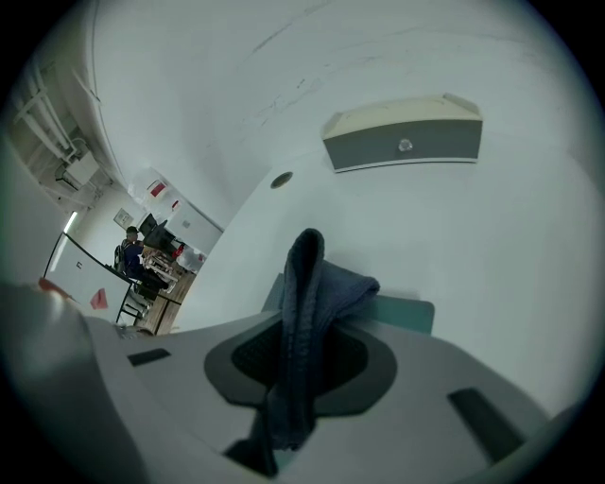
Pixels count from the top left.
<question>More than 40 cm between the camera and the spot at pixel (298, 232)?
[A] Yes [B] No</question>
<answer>B</answer>
